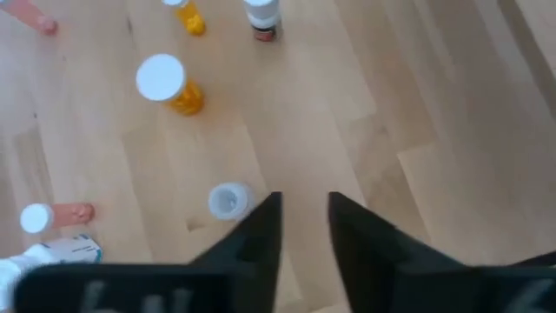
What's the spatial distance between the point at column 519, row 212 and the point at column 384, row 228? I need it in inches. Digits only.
12.0
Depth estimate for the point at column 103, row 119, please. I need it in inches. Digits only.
12.8
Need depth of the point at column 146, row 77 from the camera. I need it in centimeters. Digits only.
25.7
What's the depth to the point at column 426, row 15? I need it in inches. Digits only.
12.4
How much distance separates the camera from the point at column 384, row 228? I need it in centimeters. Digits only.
7.4
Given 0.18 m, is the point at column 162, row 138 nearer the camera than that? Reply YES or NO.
NO
